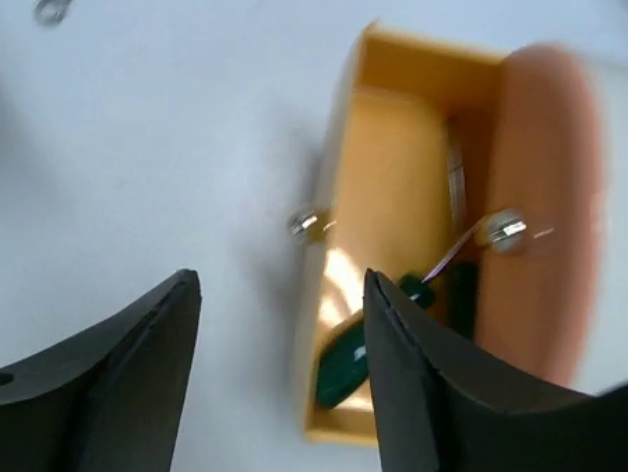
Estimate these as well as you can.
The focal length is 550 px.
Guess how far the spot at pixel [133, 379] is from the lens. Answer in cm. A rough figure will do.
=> 9 cm
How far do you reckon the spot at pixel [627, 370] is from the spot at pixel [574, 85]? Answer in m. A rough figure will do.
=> 0.12 m
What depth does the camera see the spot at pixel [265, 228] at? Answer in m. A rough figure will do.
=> 0.44 m
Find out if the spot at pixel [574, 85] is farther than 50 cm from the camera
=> No
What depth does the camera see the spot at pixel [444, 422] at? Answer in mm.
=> 68 mm
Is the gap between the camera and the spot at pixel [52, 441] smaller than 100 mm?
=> Yes
